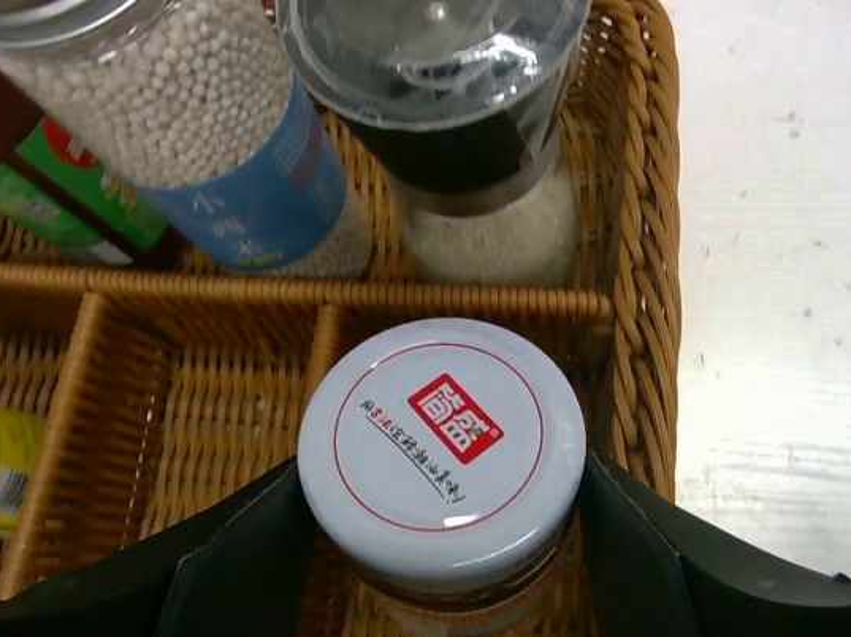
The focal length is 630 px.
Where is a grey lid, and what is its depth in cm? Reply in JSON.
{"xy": [396, 64], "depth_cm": 11.8}
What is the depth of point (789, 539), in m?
0.215
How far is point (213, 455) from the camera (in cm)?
24.0
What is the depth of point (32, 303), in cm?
22.4
